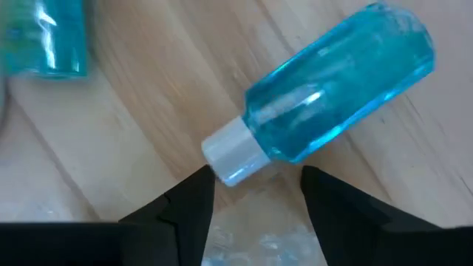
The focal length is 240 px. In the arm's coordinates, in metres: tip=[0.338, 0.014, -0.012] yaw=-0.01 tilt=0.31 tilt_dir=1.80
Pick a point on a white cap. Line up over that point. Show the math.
White cap: at (236, 151)
Spot straight below the gripper: (259, 173)
Offset right in the picture ≈ -0.009 m
Offset up in the picture ≈ 0.013 m
Picture right, in the arm's axes = (cos(yaw), sin(yaw)) = (cos(-0.01), sin(-0.01)) = (1.000, -0.010)
Picture up, in the arm's axes = (-sin(yaw), cos(yaw)) = (0.010, 1.000)
Move = offset right × picture right + offset up × picture up = -0.009 × (1.000, -0.010) + 0.013 × (0.010, 1.000) = (-0.009, 0.013) m
New position = tip + move = (0.338, 0.014) + (-0.009, 0.013) = (0.329, 0.027) m
Distance to move = √((-0.009)² + 0.013²) = 0.016 m
Lined up to begin with (within 0.02 m)? 0.016 < 0.02, so yes
